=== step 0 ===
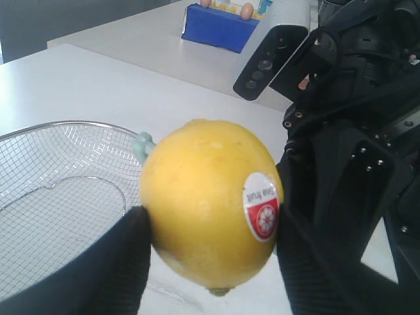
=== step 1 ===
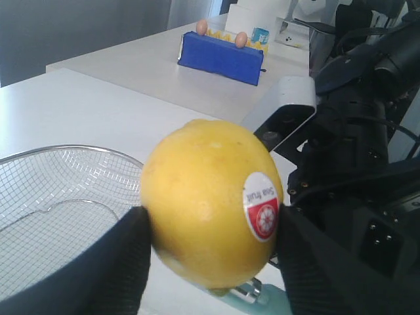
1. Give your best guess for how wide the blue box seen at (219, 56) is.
11.4 cm
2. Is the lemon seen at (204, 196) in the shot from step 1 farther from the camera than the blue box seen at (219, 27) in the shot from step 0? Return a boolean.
False
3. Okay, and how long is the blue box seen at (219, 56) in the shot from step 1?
28.0 cm
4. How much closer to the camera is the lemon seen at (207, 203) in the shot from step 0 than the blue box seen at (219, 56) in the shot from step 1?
99.4 cm
